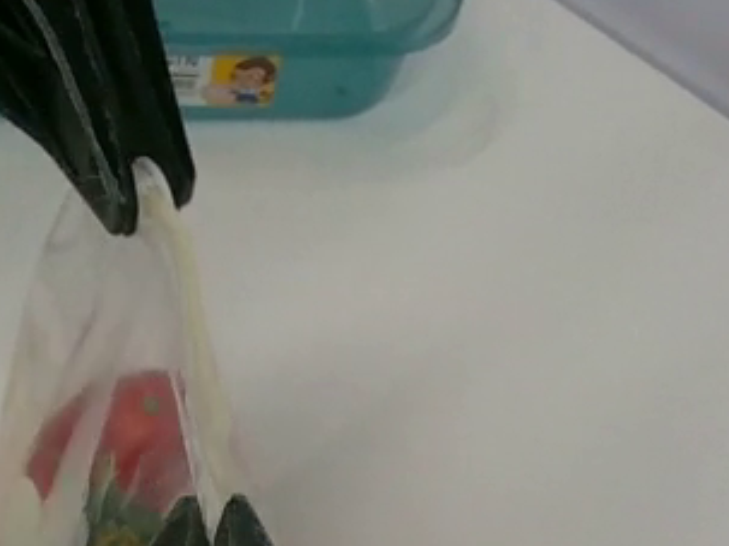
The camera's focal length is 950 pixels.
Input: The surface at (x=381, y=1) is how far from the surface at (x=362, y=458)? Answer in a sentence.
Output: Going straight from the surface at (x=362, y=458) to the surface at (x=381, y=1) covers 360 millimetres.
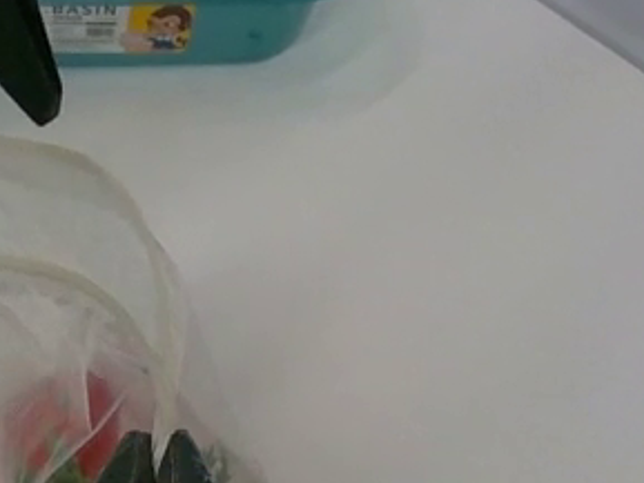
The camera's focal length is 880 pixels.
Input: The surface at (x=306, y=308) is how far from the surface at (x=67, y=83)? Answer in a sentence.
Output: Going straight from the surface at (x=67, y=83) to the surface at (x=306, y=308) covers 223 millimetres.
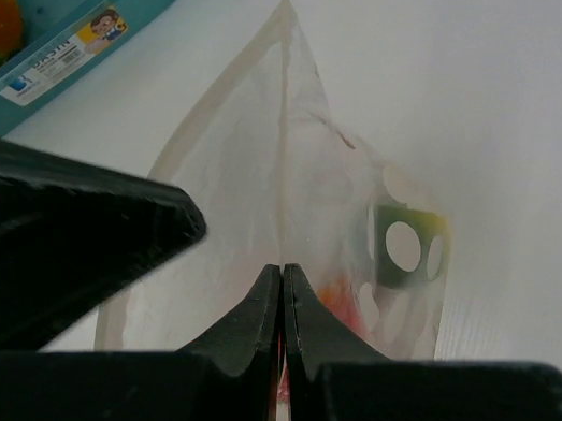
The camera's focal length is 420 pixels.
Input: The surface at (x=56, y=51) is how far from the surface at (x=310, y=351)? Answer in a sentence.
Output: Going straight from the surface at (x=310, y=351) to the surface at (x=56, y=51) covers 388 millimetres.
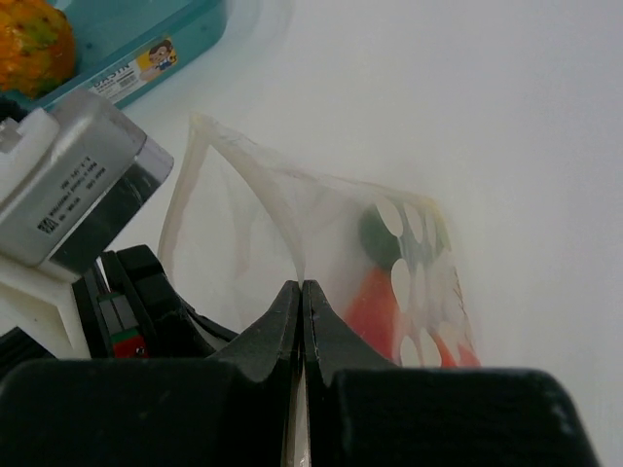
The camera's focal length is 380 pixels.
Input: The surface at (x=23, y=51) is how far from the surface at (x=153, y=269)? Answer in a sentence.
Output: Going straight from the surface at (x=153, y=269) to the surface at (x=23, y=51) covers 352 millimetres.
